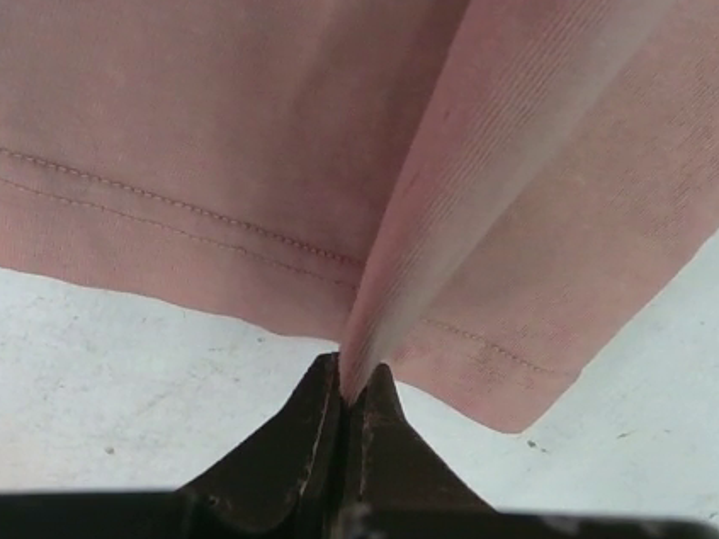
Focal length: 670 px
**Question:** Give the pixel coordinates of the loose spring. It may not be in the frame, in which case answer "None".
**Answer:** None

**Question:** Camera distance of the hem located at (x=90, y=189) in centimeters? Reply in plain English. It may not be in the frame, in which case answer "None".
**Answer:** I'd say 14.2 centimeters.

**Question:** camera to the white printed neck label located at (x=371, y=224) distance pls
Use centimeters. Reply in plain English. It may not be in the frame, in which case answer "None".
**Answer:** None

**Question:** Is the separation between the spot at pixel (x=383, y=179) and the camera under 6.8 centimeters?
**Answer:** No.

